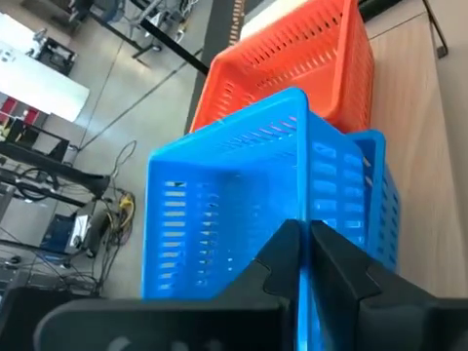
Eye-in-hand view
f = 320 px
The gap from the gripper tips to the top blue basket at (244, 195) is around 11.4 centimeters.
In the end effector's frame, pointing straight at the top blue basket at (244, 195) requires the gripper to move down.
